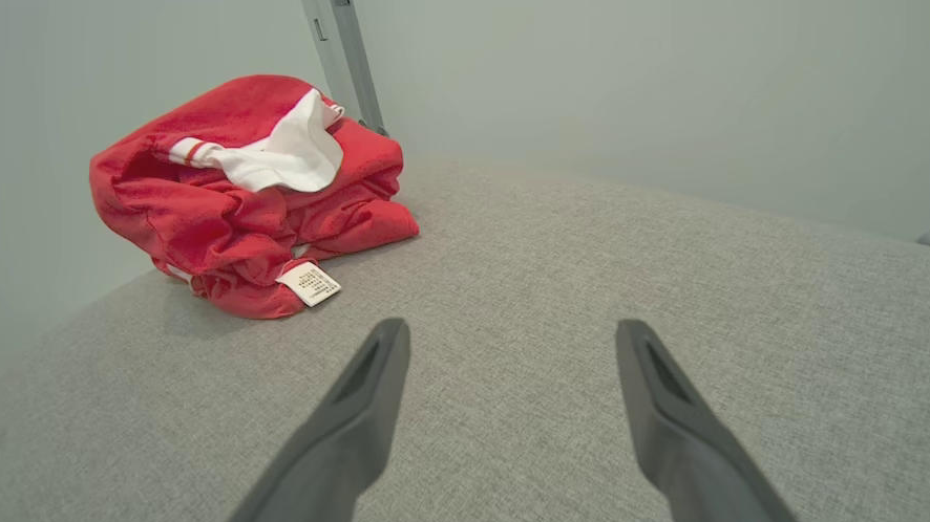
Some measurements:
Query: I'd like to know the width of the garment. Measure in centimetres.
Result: 17.5
